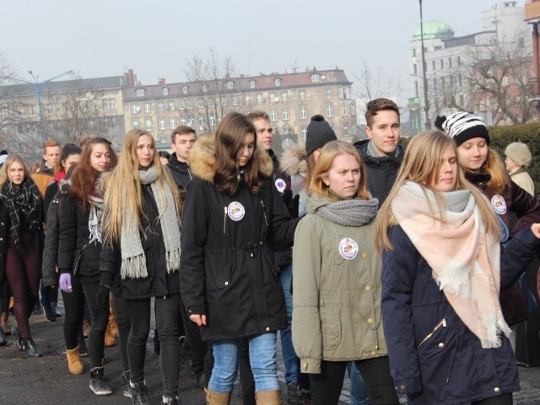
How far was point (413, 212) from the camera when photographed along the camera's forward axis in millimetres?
4377

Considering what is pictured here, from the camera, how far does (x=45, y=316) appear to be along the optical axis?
1293cm

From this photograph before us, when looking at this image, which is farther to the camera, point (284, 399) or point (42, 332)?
point (42, 332)

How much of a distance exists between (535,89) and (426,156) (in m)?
46.6

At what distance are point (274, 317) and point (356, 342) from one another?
88cm

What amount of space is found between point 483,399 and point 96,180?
446cm

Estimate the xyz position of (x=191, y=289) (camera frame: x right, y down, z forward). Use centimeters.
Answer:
(-45, 50, 581)

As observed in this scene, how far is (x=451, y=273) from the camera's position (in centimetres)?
429

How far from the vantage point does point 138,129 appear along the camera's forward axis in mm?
7187

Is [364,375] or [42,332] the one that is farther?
[42,332]

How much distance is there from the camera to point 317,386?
515 cm

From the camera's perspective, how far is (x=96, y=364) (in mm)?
8074

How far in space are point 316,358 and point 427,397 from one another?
0.82 metres

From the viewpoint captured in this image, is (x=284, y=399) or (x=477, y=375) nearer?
(x=477, y=375)

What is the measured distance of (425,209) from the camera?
435cm

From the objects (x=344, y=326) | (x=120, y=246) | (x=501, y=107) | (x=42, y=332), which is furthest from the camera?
(x=501, y=107)

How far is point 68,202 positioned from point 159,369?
5.89 feet

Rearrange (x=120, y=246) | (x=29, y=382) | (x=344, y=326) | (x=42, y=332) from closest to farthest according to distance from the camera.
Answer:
(x=344, y=326) → (x=120, y=246) → (x=29, y=382) → (x=42, y=332)

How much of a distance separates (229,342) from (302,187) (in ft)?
4.73

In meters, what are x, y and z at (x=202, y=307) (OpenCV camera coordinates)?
(-0.39, 0.61, 5.82)

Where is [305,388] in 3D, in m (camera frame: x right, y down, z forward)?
(0.24, 1.28, 6.98)

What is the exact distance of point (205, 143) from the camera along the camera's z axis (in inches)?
235

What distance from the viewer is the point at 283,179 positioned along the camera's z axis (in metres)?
7.20
